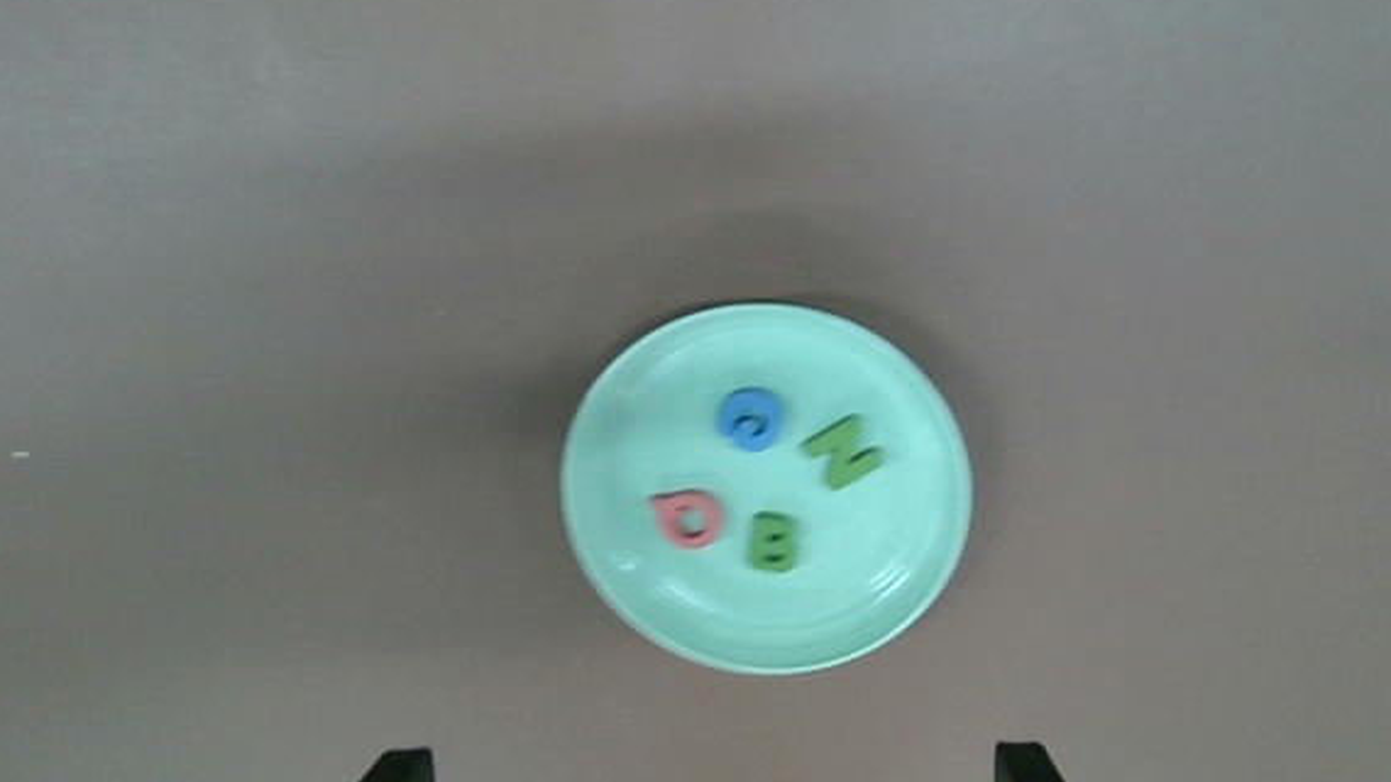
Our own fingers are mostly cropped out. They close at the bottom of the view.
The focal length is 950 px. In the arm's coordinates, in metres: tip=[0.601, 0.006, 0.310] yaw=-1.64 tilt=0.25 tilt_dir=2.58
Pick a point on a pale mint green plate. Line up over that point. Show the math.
Pale mint green plate: at (781, 597)
Going straight down, the gripper lands at: (824, 334)
Error right in the picture ≈ -0.023 m
Error up in the picture ≈ -0.148 m
Picture right, in the arm's axes = (cos(yaw), sin(yaw)) = (cos(-1.64), sin(-1.64)) = (-0.069, -0.998)
Picture up, in the arm's axes = (-sin(yaw), cos(yaw)) = (0.998, -0.069)
Move = error right × picture right + error up × picture up = -0.023 × (-0.069, -0.998) + (-0.148) × (0.998, -0.069) = (-0.146, 0.033) m
New position = tip + move = (0.601, 0.006) + (-0.146, 0.033) = (0.455, 0.039) m
Length of the move = √((-0.146)² + 0.033²) = 0.150 m
Already lined up (within 0.02 m)? 0.150 ≥ 0.02, so no
